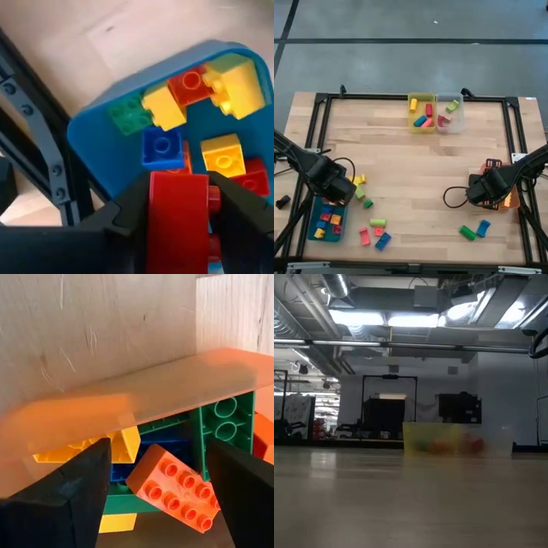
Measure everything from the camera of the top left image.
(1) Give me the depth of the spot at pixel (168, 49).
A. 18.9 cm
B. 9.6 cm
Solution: A
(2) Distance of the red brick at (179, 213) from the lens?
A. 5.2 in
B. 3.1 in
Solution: B
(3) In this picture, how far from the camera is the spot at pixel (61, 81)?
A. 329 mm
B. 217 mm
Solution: B
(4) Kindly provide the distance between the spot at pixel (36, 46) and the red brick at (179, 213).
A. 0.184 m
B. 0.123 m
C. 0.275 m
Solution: A
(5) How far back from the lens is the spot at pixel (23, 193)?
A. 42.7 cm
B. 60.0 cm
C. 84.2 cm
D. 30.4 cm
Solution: D
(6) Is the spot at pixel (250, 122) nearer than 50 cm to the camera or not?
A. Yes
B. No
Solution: A
